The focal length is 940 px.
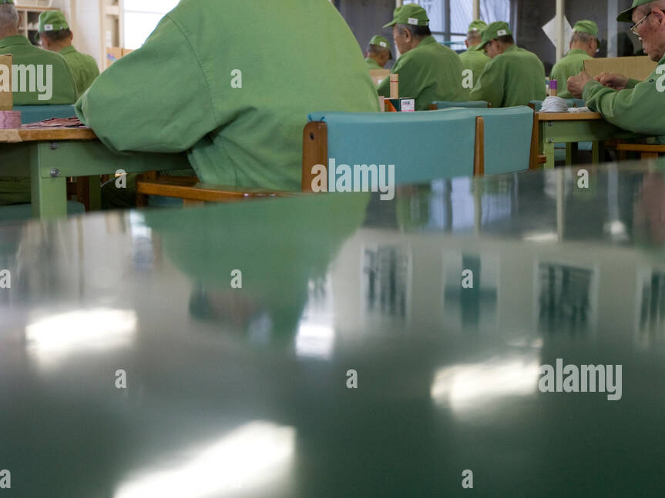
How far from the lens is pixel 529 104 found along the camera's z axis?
523 centimetres

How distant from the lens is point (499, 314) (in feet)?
0.93

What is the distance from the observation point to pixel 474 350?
0.80ft

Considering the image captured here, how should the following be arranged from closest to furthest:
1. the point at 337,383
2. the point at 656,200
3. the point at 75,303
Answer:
1. the point at 337,383
2. the point at 75,303
3. the point at 656,200

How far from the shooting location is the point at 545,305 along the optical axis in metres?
0.30

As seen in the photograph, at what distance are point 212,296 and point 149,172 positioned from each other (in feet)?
7.75

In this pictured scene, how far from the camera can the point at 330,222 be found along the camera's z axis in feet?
1.68

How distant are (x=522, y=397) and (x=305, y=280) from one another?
14cm

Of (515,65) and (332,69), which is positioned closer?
(332,69)

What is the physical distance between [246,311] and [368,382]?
0.25 ft

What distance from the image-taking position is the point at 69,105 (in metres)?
3.18

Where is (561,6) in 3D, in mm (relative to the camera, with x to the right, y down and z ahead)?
(2040, -2163, 8245)

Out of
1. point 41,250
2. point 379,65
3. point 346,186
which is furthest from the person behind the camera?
point 379,65

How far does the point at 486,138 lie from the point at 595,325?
1944 millimetres

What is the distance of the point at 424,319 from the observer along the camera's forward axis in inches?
11.1

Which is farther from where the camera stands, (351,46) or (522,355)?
(351,46)

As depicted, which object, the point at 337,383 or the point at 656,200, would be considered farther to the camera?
the point at 656,200

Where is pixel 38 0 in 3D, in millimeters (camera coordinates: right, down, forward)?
(-3820, -3232, 12150)

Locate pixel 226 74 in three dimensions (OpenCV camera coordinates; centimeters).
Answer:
(-25, -41, 217)

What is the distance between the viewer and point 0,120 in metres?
2.37

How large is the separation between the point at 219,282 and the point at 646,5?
12.8 ft

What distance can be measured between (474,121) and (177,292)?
178cm

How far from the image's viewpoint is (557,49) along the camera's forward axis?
8336mm
